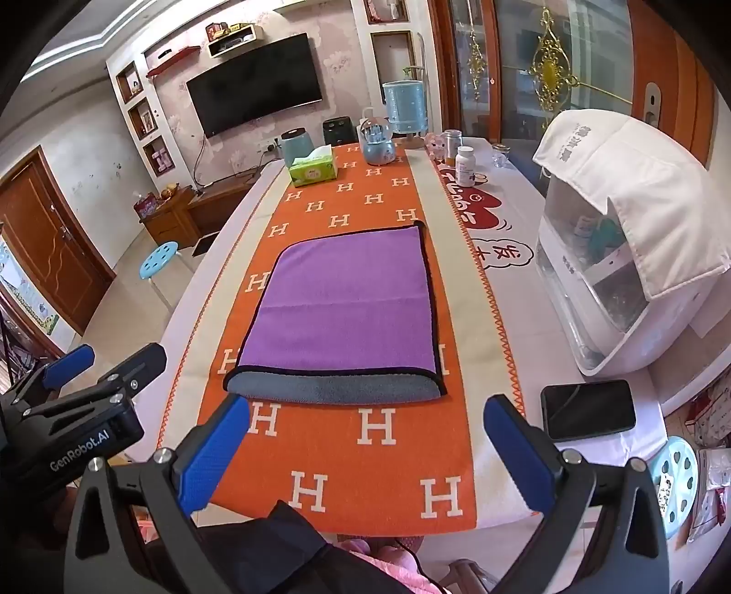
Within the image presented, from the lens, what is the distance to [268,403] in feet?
1.141

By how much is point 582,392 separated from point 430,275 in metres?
0.296

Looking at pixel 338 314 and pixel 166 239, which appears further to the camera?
pixel 166 239

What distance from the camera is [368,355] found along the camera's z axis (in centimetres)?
36.8

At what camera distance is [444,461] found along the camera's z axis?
0.270 metres

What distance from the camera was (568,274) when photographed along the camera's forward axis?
0.285 meters

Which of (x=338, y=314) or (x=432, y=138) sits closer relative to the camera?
(x=338, y=314)

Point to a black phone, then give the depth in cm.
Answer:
(588, 409), 25.7 cm

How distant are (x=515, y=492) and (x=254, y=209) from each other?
860 mm

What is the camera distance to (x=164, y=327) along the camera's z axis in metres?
1.614

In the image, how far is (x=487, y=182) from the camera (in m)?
0.638

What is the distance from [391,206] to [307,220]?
7.78 inches

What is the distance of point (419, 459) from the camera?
0.277 metres

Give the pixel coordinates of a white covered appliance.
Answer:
[626,256]

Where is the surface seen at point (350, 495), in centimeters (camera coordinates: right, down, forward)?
(-1.8, 20.0, 26.1)

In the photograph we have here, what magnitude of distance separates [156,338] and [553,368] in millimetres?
2135

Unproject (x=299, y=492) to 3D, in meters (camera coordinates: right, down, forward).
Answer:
(-0.077, 0.205, 0.268)

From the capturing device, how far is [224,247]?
0.622 m

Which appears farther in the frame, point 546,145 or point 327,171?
point 327,171
